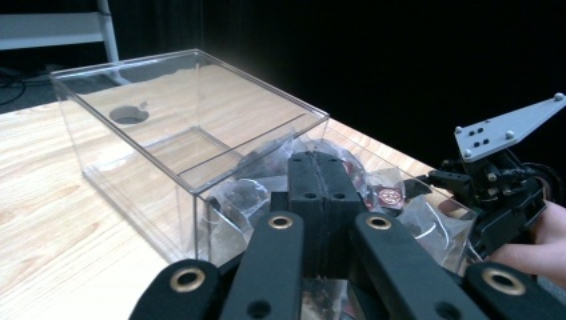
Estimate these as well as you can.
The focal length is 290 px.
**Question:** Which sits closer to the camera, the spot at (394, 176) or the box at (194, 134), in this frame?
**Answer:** The spot at (394, 176)

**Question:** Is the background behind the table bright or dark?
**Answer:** Most of the background is very dark, almost black, while the table is brightly lit.

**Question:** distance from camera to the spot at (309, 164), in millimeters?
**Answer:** About 114 millimeters

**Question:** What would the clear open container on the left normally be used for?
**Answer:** It would normally be used for holding or storing things while keeping them visible.

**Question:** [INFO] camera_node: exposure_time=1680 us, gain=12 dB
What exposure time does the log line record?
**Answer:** 1680 us

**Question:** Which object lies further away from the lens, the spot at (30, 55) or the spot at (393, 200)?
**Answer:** The spot at (30, 55)

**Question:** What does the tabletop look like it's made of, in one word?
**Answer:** Wood

